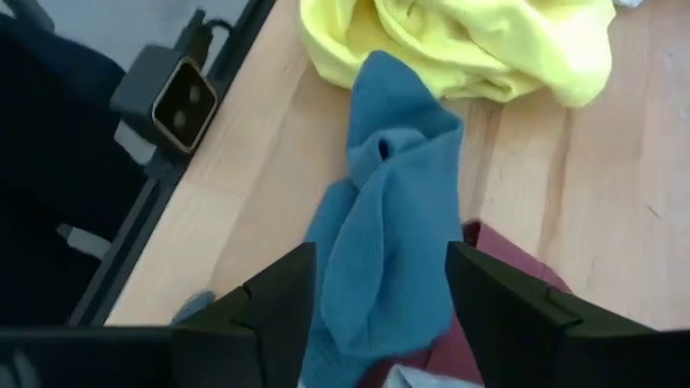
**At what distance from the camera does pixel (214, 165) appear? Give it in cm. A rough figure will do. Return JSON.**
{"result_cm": 22}

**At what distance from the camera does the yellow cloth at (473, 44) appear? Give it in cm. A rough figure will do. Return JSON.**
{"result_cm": 20}

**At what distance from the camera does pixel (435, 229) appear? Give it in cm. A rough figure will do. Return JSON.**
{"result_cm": 17}

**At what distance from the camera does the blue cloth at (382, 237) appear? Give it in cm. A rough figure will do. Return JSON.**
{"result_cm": 16}

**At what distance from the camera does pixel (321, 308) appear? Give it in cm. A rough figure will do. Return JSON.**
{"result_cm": 16}

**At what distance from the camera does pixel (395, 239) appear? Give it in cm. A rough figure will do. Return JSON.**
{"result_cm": 16}

